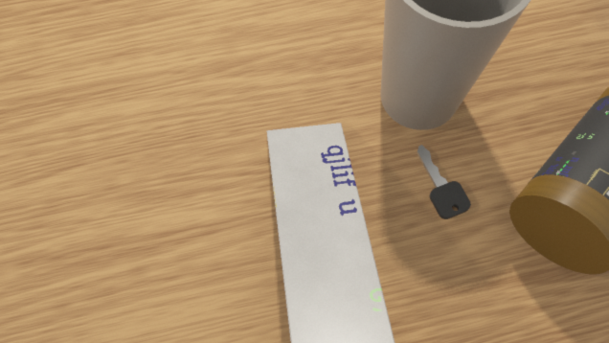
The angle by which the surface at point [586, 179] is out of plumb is 72 degrees.
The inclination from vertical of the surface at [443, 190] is 88 degrees.
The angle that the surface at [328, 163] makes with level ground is 21 degrees.
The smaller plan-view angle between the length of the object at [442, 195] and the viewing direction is 24 degrees.
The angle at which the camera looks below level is 64 degrees.
